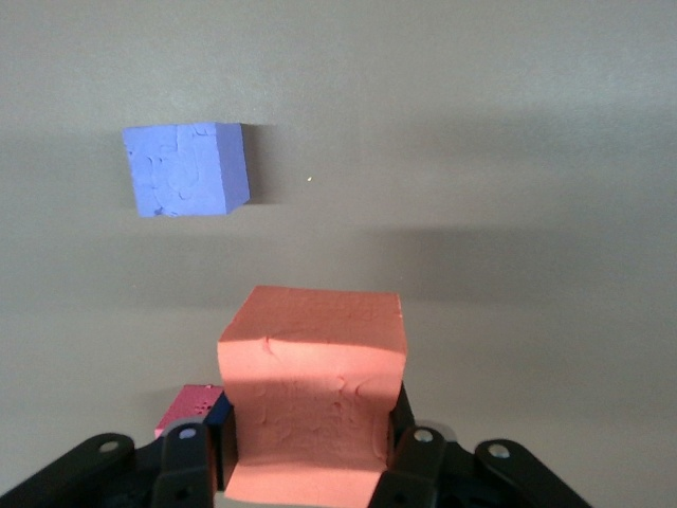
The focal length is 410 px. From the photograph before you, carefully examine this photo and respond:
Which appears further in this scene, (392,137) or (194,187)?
(392,137)

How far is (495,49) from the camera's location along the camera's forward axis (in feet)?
0.93

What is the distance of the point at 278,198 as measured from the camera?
32.6 cm

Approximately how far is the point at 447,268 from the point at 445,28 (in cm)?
17.7

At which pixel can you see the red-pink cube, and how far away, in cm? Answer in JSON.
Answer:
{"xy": [188, 407], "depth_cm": 35.9}

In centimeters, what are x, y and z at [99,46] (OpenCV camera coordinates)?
(-17.7, -15.5, 29.7)

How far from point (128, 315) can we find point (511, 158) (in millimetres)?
349

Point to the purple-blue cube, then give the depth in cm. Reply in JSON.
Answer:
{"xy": [186, 168], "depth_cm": 26.3}

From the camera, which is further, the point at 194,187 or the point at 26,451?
the point at 26,451

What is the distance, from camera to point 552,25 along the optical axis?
0.909 ft

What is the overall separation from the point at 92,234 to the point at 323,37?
24.7cm

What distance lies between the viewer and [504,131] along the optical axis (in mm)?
300

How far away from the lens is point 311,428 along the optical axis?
0.429 ft

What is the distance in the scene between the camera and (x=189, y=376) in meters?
0.39

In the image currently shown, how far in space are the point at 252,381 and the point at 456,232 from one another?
239 mm

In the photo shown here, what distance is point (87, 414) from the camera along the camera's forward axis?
0.41m

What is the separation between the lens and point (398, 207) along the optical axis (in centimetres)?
32.3

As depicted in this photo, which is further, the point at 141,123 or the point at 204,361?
the point at 204,361

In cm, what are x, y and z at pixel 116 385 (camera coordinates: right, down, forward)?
(-21.8, 12.3, 39.3)
